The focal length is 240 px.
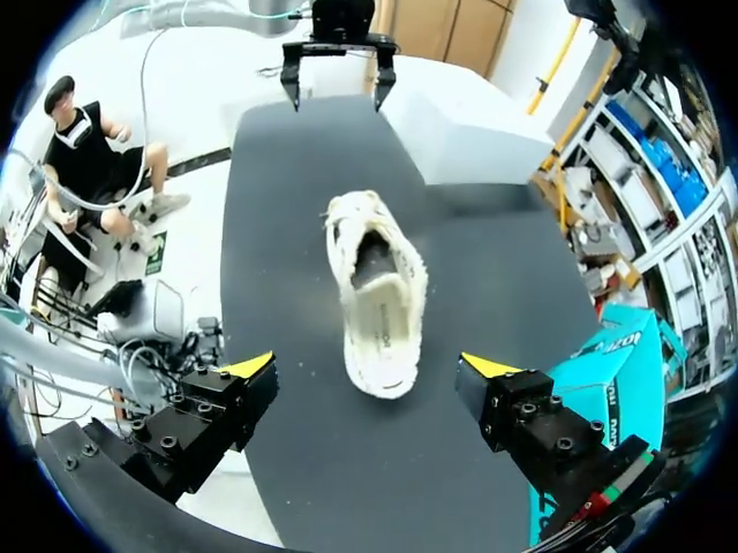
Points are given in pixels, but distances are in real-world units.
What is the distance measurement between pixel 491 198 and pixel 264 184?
1.423ft

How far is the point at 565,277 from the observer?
382 mm

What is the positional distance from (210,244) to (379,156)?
43.46 inches

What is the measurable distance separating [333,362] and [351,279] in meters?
0.112

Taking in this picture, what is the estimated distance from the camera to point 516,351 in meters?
0.304

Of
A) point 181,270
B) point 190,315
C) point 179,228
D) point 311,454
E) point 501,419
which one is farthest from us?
point 179,228

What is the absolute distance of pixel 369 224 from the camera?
10.43 inches

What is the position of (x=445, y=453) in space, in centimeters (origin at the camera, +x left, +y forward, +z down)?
(-9.8, 23.5, 22.9)

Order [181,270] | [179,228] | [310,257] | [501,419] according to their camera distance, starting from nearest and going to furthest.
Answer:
1. [501,419]
2. [310,257]
3. [181,270]
4. [179,228]

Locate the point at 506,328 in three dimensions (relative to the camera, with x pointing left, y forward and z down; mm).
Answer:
(-209, 319, 85)

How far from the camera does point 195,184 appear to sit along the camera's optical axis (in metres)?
1.287

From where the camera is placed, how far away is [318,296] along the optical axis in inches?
12.07

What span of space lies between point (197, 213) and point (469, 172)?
147.5 cm

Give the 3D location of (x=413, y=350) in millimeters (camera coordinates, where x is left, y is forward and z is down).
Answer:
(-47, 242, 82)

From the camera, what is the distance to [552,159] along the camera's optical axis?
4.820 feet

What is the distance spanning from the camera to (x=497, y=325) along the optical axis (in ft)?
1.049

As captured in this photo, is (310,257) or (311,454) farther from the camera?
(310,257)

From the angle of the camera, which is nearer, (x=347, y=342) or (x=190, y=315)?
(x=347, y=342)

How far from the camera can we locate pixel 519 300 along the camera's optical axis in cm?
34.3

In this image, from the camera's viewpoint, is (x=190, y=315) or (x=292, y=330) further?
(x=190, y=315)

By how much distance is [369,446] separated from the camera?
0.765 feet

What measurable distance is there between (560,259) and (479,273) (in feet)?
0.799

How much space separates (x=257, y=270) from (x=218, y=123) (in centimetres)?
151.6
